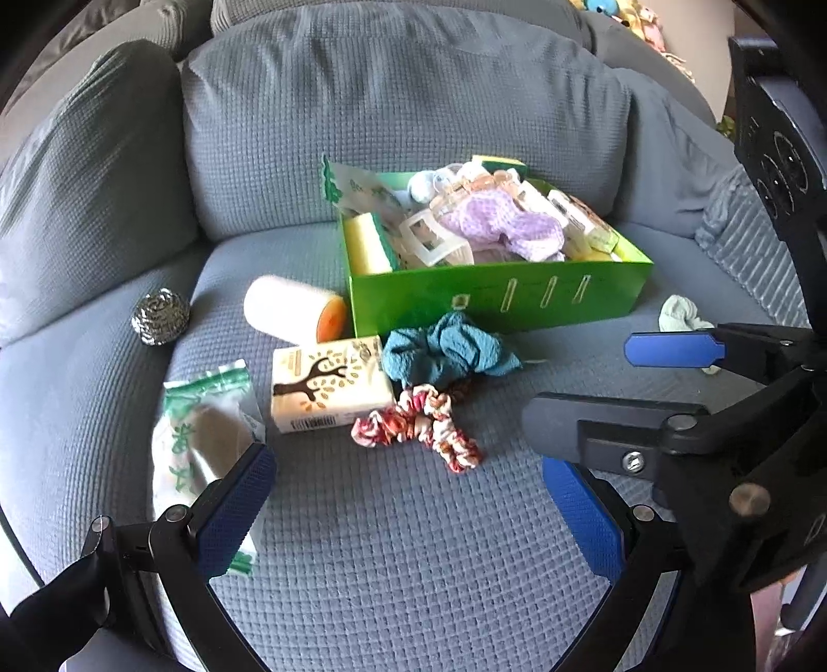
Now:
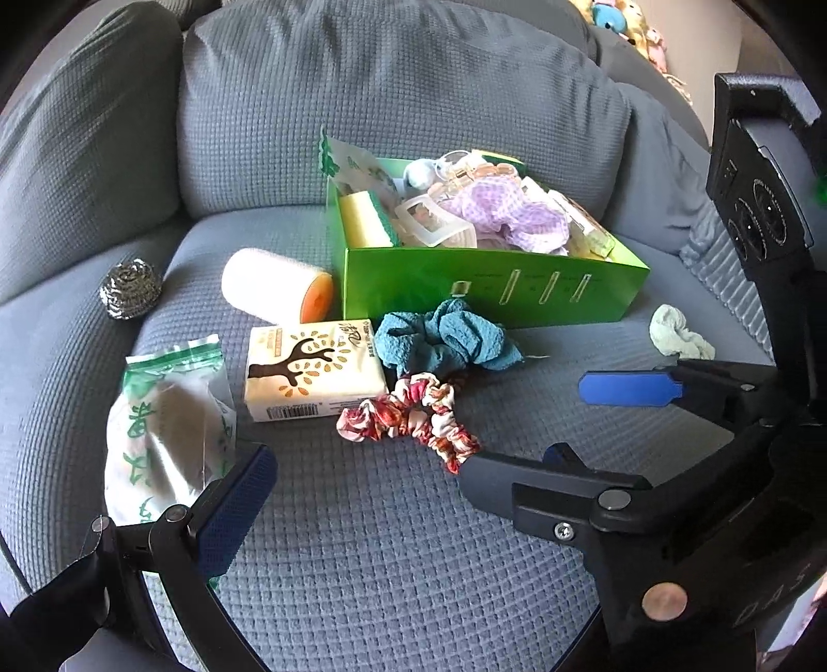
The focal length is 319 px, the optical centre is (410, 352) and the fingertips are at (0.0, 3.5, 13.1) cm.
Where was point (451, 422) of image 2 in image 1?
[450, 427]
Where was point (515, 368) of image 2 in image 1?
[515, 372]
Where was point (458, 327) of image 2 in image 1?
[456, 340]
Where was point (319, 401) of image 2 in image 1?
[336, 413]
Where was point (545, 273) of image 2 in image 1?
[543, 279]
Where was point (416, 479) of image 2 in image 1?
[423, 478]
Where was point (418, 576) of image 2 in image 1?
[423, 564]
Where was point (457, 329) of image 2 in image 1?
[455, 342]
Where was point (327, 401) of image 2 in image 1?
[342, 412]
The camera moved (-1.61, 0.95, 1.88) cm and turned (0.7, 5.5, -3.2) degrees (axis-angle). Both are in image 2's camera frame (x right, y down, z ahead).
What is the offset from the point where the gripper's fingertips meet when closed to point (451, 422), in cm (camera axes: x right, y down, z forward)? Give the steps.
In image 1: (450, 427)
Lens distortion: small
Corrected for the turn = (450, 427) rotated by (-0.7, -5.5, 3.2) degrees = (415, 432)
Parallax in x = 415 - 451 = -36 px
Pixels from centre = 415 - 410 = 5 px
Depth = (focal length * move right - pixels from centre * move ahead) / parallax = (319 * (-1.61) - 5 * 1.88) / (-36) = (-513.59 - 9.4) / (-36) = -522.99 / (-36) = 14.5 cm
Right of the camera = (x - centre x) * depth / focal length = (451 - 410) * 14.5 / 319 = 1.9 cm
Down from the camera = (y - centre y) * depth / focal length = (422 - 352) * 14.5 / 319 = 3.2 cm
From the fingertips = (right, down, depth) - fingertips = (1.9, 3.2, 14.5) - (0.0, 3.5, 13.1) = (1.9, -0.3, 1.4) cm
Between the fingers? maybe
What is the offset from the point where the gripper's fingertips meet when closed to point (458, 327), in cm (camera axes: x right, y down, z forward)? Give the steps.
In image 1: (456, 340)
Lens distortion: small
Corrected for the turn = (456, 340) rotated by (-0.7, -5.5, 3.2) degrees = (426, 346)
Parallax in x = 426 - 458 = -32 px
Pixels from centre = 426 - 410 = 16 px
Depth = (focal length * move right - pixels from centre * move ahead) / parallax = (319 * (-1.61) - 16 * 1.88) / (-32) = (-513.59 - 30.08) / (-32) = -543.67 / (-32) = 17.0 cm
Right of the camera = (x - centre x) * depth / focal length = (458 - 410) * 17.0 / 319 = 2.6 cm
Down from the camera = (y - centre y) * depth / focal length = (327 - 352) * 17.0 / 319 = -1.3 cm
From the fingertips = (right, down, depth) - fingertips = (2.6, -1.3, 17.0) - (0.0, 3.5, 13.1) = (2.6, -4.8, 3.9) cm
Between the fingers? no
